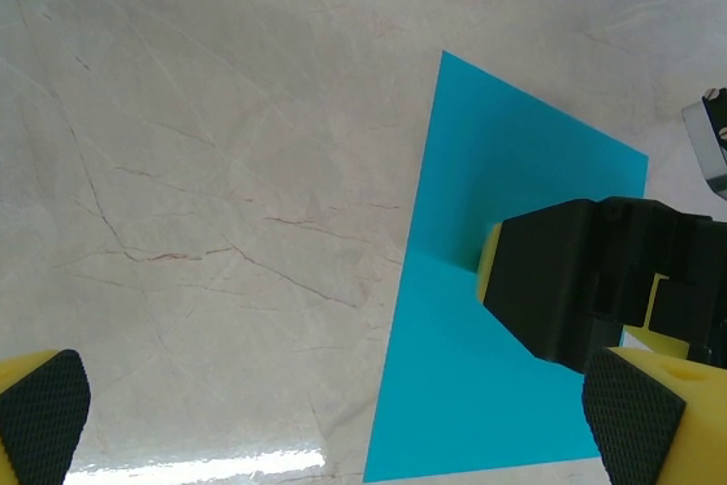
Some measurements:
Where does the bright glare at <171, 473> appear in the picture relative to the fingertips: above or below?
below

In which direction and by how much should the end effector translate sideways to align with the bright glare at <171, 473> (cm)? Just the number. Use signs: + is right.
-5.3

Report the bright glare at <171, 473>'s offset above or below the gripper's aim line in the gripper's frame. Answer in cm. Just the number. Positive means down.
8.8

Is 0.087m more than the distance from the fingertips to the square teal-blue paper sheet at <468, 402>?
no

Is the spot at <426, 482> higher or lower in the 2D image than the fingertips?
lower

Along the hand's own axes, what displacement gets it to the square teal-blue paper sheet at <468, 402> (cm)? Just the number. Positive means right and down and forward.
6.6, 12.9, 10.4

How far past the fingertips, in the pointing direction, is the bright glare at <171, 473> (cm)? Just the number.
4.1

